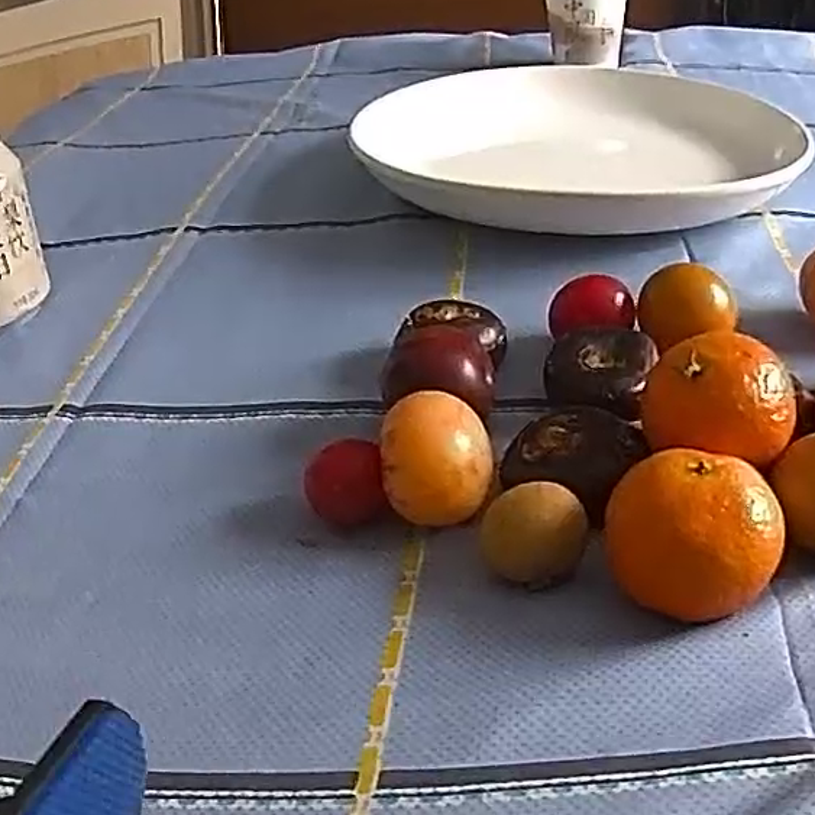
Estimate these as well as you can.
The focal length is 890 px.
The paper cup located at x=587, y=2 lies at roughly 25.3 inches from the camera.
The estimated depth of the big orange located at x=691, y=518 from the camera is 8.5 inches.
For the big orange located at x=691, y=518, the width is 1.8 inches.
